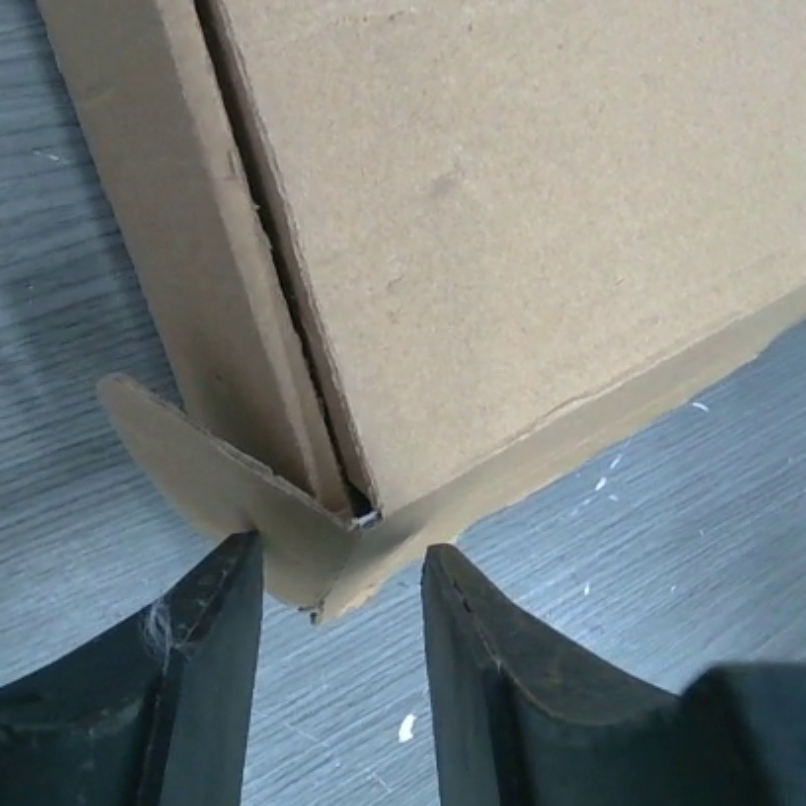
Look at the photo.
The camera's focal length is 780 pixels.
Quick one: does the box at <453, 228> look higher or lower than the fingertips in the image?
In the image, the box at <453, 228> appears higher than the fingertips.

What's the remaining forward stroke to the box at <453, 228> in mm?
Approx. 18 millimetres.

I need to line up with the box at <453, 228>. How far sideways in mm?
18 millimetres right, more or less.

